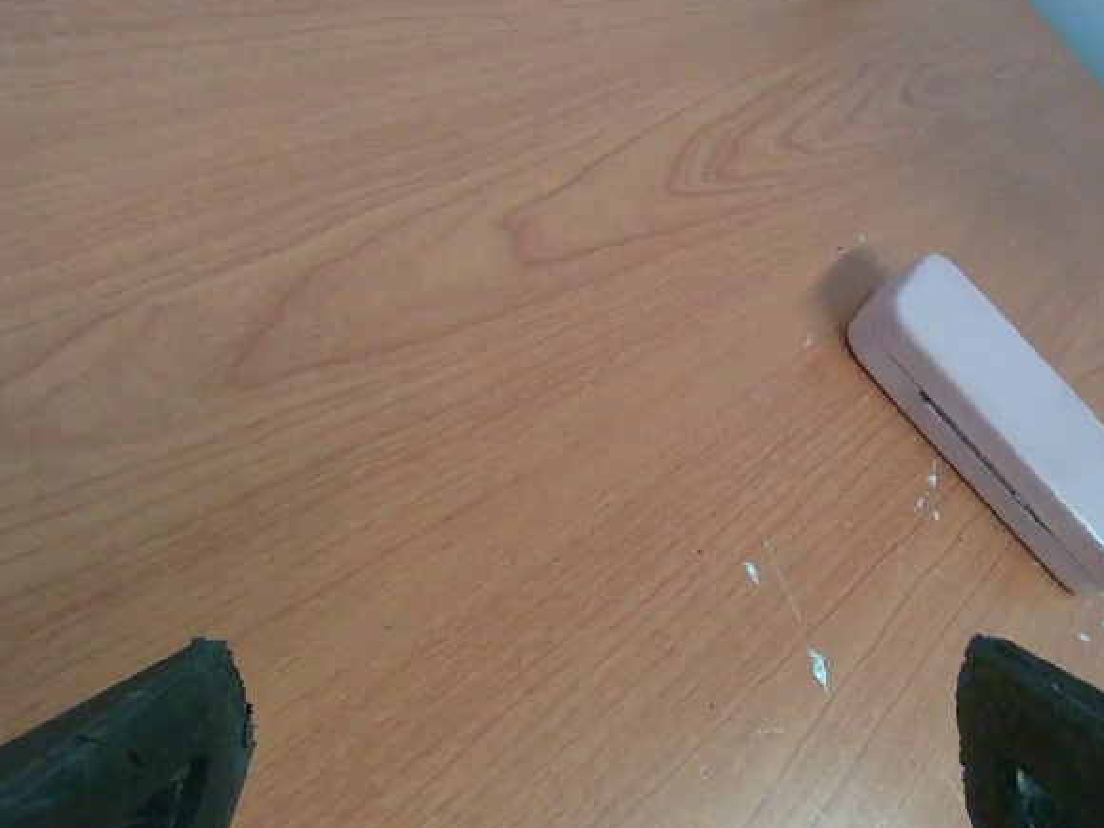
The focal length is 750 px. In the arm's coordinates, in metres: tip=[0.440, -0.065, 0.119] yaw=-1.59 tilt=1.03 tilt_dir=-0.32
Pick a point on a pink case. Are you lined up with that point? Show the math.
Pink case: pixel (967, 379)
Where the gripper would land, going straight down: (404, 761)
Error right in the picture ≈ 0.208 m
Error up in the picture ≈ 0.151 m
Picture right, in the arm's axes = (cos(yaw), sin(yaw)) = (cos(-1.59), sin(-1.59)) = (-0.019, -1.000)
Picture up, in the arm's axes = (-sin(yaw), cos(yaw)) = (1.000, -0.019)
Move = error right · picture right + error up · picture up = 0.208 · (-0.019, -1.000) + 0.151 · (1.000, -0.019) = (0.147, -0.211) m
New position = tip + move = (0.440, -0.065) + (0.147, -0.211) = (0.587, -0.276) m
Length of the move = √(0.147² + (-0.211)²) = 0.257 m
Lined up (within 0.02 m)? 0.257 ≥ 0.02, so no
